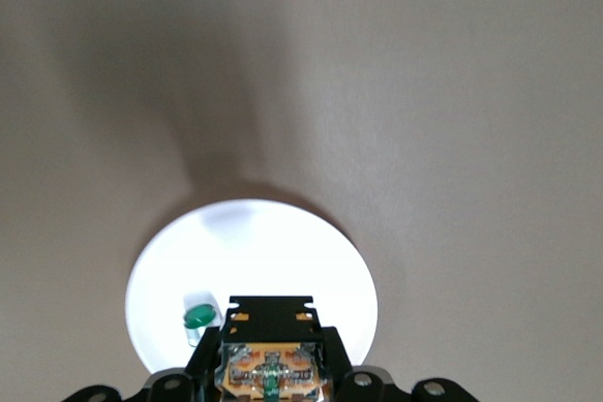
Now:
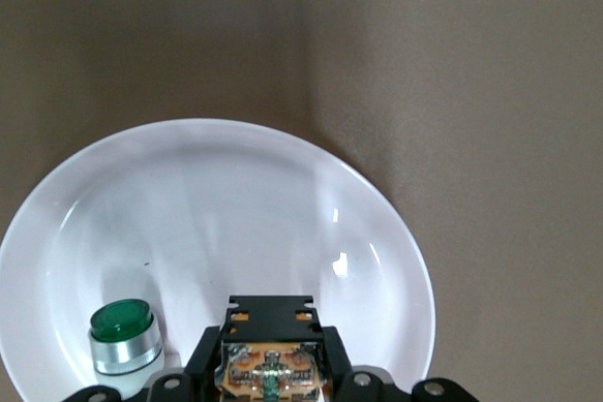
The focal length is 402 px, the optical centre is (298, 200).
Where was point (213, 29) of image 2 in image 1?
[221, 150]
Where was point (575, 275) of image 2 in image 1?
[457, 246]
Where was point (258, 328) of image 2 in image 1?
moved
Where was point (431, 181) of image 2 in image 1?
[359, 208]
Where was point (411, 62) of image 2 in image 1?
[332, 147]
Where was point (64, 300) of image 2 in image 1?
[162, 311]
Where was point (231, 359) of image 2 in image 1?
moved
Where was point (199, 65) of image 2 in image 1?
[217, 170]
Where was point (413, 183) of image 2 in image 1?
[348, 211]
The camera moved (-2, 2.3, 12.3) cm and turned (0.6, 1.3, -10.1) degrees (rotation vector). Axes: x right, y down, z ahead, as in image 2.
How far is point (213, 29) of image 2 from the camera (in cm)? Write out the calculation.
In image 1: (221, 150)
Lens distortion: small
With the camera's turn undone = (221, 150) rotated by (-0.6, -1.3, 10.1) degrees = (221, 140)
Parallax in y = 140 - 29 = 111 px
Pixels from centre = 140 - 200 = -60 px
Depth = (focal length * move down - pixels from centre * move ahead) / parallax = (402 * 2.3 - (-60) * 12.3) / 111 = (924.6 - (-738)) / 111 = 1662.6 / 111 = 15.0 cm
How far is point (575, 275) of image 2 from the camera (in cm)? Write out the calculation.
In image 1: (457, 246)
Lens distortion: small
With the camera's turn undone = (457, 246) rotated by (-0.6, -1.3, 10.1) degrees = (436, 276)
Parallax in x = 436 - 575 = -139 px
Pixels from centre = 436 - 298 = 138 px
Depth = (focal length * move right - pixels from centre * move ahead) / parallax = (402 * (-2) - 138 * 12.3) / (-139) = (-804 - 1697.4) / (-139) = -2501.4 / (-139) = 18.0 cm
